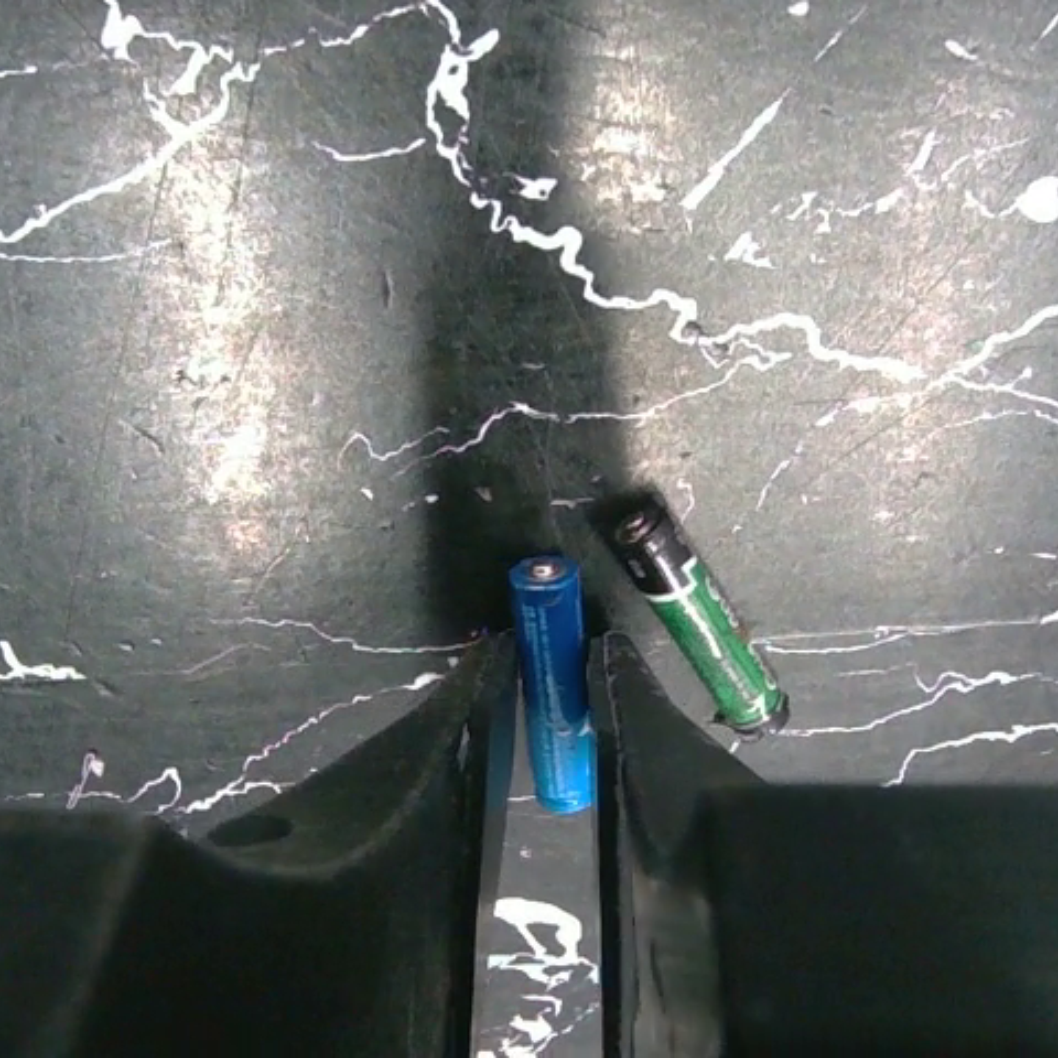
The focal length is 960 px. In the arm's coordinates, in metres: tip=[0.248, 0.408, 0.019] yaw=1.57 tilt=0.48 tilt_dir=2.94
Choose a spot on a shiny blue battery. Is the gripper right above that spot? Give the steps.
Shiny blue battery: at (545, 578)
Where the gripper would land: (546, 651)
Offset right in the picture ≈ 0.000 m
Offset up in the picture ≈ 0.015 m
Picture right, in the arm's axes = (cos(yaw), sin(yaw)) = (cos(1.57), sin(1.57)) = (0.001, 1.000)
Picture up, in the arm's axes = (-sin(yaw), cos(yaw)) = (-1.000, 0.001)
Move = offset right × picture right + offset up × picture up = 0.000 × (0.001, 1.000) + 0.015 × (-1.000, 0.001) = (-0.015, 0.000) m
New position = tip + move = (0.248, 0.408) + (-0.015, 0.000) = (0.233, 0.408) m
Length of the move = √((-0.015)² + 0.000²) = 0.015 m
Lined up (within 0.02 m)? 0.015 < 0.02, so yes
